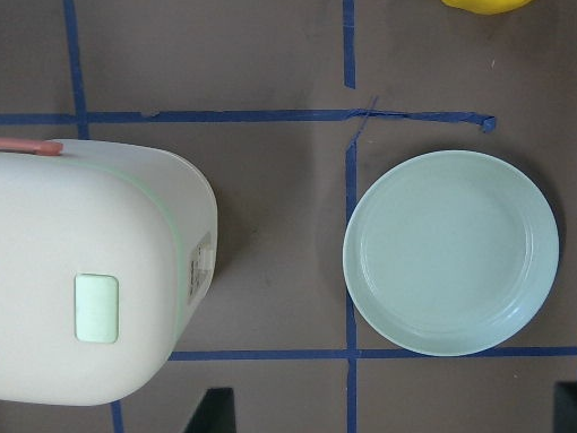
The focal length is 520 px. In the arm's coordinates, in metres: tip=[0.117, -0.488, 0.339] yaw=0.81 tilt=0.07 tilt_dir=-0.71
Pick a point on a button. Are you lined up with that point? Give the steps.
Button: at (96, 291)
Spot straight below the gripper: (364, 212)
Offset right in the image ~ -0.169 m
Offset up in the image ~ -0.016 m
Image right, in the arm's axes = (cos(yaw), sin(yaw)) = (cos(0.81), sin(0.81)) = (0.689, 0.724)
Image up, in the arm's axes = (-sin(yaw), cos(yaw)) = (-0.724, 0.689)
Move = offset right * image right + offset up * image up = -0.169 * (0.689, 0.724) + (-0.016) * (-0.724, 0.689) = (-0.105, -0.133) m
Target = tip + move = (0.117, -0.488) + (-0.105, -0.133) = (0.012, -0.621) m
Length of the move = sqrt((-0.105)**2 + (-0.133)**2) = 0.169 m
Lined up (within 0.02 m)? 0.169 >= 0.02, so no
